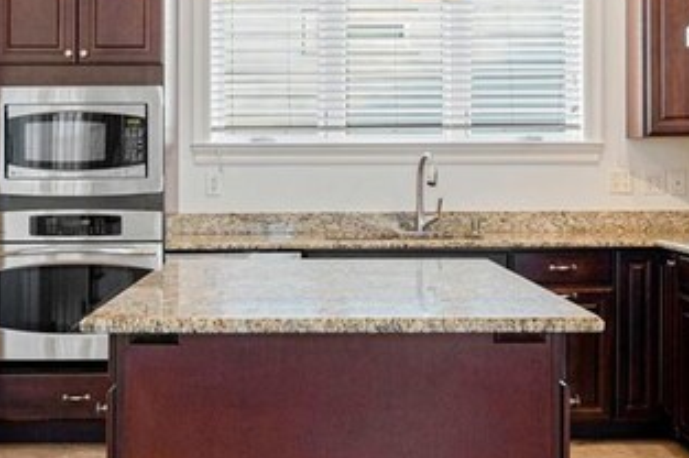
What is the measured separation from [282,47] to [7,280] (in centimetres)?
176

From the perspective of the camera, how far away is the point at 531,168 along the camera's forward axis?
196 inches

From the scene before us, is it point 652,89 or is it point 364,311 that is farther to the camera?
point 652,89

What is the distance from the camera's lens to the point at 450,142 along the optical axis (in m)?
4.98

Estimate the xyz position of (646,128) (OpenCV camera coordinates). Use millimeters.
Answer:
(1383, -461, 4674)

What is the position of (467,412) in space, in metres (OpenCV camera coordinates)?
(0.27, 0.41, 2.24)

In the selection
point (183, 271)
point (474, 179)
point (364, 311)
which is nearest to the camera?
point (364, 311)

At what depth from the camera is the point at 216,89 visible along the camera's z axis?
491 cm

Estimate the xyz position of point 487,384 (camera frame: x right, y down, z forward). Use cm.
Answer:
(32, 35, 225)

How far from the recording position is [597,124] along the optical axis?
4972 millimetres

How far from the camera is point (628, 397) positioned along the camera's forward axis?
174 inches

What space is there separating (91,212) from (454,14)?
2.05 metres

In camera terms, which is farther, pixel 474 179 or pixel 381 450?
pixel 474 179

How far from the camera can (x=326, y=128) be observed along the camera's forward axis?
4.98 meters

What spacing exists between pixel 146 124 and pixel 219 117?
0.75 meters

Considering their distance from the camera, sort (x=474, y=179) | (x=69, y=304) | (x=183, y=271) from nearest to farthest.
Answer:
(x=183, y=271), (x=69, y=304), (x=474, y=179)

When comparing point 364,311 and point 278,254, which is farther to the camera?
point 278,254

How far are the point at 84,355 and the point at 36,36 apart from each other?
138cm

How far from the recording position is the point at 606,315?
4404mm

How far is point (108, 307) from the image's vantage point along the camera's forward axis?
224 centimetres

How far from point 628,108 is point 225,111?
6.42 ft

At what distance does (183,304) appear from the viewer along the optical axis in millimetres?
2276

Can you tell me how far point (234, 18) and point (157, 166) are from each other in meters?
1.06
